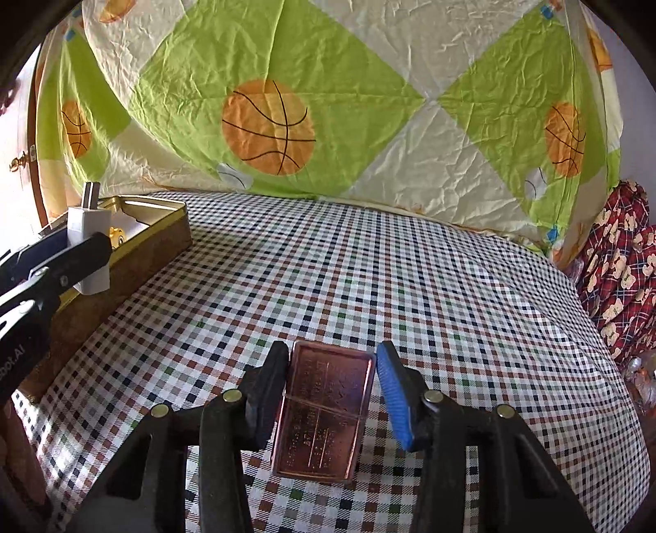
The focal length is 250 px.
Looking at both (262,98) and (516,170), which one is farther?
(516,170)

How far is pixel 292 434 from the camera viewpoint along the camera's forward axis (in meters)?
0.097

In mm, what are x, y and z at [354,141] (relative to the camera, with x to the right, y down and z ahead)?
(34, -210, 334)

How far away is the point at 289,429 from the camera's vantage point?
0.321ft

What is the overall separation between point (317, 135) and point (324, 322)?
0.280 meters

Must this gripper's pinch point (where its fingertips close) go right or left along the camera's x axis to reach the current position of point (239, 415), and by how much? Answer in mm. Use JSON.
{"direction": "left", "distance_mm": 30}

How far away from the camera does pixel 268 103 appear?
298 millimetres

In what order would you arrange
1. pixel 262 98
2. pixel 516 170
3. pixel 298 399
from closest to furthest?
pixel 298 399 < pixel 262 98 < pixel 516 170

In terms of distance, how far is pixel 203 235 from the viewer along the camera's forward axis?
29.9cm

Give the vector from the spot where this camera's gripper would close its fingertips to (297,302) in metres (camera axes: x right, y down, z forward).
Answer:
(-0.031, -0.018, 0.093)

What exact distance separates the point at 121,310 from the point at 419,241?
1.238 ft

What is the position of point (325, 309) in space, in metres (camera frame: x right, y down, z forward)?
(-0.005, 0.024, 0.220)

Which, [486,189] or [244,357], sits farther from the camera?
[486,189]

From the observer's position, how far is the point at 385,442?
12.9 cm

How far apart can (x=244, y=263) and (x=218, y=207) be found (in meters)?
0.174

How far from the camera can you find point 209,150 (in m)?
0.347

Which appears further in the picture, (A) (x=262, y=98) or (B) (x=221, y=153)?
(B) (x=221, y=153)

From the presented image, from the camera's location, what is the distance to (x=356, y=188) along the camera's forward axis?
1.265 feet

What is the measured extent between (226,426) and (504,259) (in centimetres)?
43.0

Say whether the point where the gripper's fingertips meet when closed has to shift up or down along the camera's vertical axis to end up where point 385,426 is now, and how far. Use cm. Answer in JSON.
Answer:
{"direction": "down", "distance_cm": 5.5}

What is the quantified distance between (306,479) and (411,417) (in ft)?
0.208

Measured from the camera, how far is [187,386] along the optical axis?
0.460ft

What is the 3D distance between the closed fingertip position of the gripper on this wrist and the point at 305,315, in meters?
0.086

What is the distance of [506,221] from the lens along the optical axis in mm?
381

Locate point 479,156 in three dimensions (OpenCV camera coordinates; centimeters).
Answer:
(24.4, -20.7, 32.3)

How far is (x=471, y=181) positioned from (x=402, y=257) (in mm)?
204

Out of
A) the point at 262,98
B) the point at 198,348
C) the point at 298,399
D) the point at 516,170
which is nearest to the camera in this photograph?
the point at 298,399
